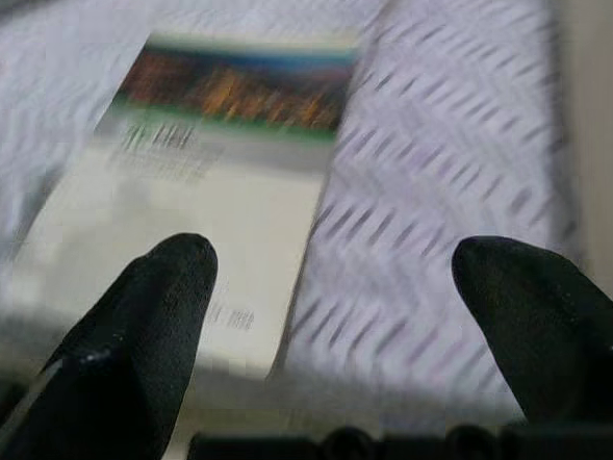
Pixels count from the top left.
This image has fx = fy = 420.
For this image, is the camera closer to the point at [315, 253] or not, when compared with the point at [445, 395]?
No

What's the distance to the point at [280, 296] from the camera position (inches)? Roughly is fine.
11 inches

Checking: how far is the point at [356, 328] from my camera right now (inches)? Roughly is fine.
10 inches

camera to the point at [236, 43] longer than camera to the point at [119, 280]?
Yes

